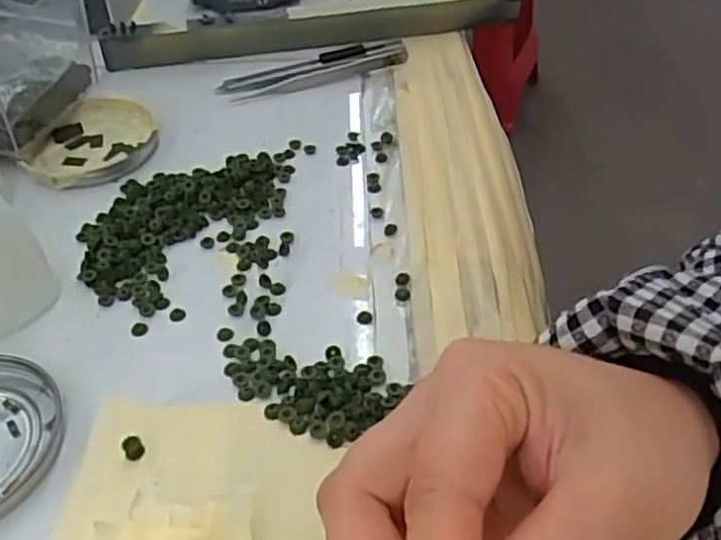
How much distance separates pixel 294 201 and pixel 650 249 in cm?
157.9

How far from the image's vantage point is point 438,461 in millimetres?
172

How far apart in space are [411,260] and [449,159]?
0.081 meters

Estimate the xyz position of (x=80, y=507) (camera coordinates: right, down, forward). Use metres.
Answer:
(-0.102, 0.087, 0.270)

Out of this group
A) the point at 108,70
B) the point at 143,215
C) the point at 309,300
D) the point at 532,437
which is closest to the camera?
the point at 532,437

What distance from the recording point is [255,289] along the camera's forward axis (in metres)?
0.345

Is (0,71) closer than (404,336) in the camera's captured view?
No

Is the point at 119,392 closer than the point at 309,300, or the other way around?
the point at 119,392

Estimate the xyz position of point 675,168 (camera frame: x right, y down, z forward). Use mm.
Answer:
(805, -259, 1836)

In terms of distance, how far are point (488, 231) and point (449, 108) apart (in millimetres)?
112

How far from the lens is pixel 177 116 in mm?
456

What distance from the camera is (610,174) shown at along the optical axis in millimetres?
1800

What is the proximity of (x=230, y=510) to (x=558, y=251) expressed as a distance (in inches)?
61.13

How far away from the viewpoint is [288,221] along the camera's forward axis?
38.3cm

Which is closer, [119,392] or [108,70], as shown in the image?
[119,392]

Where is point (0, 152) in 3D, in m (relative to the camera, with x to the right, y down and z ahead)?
(-0.203, -0.066, 0.412)

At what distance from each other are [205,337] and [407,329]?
0.091 m

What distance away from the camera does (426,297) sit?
334 millimetres

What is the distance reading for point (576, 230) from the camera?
172.2 centimetres

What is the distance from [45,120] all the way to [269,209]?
0.555ft

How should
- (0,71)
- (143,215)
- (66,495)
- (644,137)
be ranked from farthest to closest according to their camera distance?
(644,137) → (0,71) → (143,215) → (66,495)

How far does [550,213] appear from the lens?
1712mm

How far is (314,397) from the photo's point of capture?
0.973 feet
